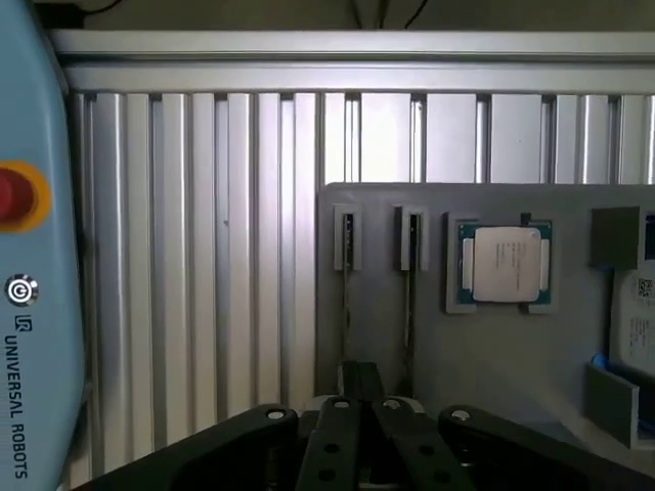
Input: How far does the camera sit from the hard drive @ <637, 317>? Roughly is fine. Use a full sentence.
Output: Along the camera's viewing axis, the hard drive @ <637, 317> is 21 cm out.
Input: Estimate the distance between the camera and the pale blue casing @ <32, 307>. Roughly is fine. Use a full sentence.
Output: The camera sees the pale blue casing @ <32, 307> at a depth of 21 cm.
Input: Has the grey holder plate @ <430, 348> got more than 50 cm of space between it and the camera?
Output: No.
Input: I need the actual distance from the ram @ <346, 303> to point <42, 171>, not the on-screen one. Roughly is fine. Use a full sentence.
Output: The distance separating the ram @ <346, 303> and point <42, 171> is roughly 17 cm.
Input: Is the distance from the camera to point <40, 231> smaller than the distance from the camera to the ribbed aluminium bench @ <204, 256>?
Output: Yes.
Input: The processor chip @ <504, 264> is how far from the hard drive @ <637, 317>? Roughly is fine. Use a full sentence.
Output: Measured point to point, the hard drive @ <637, 317> and the processor chip @ <504, 264> are 7 cm apart.
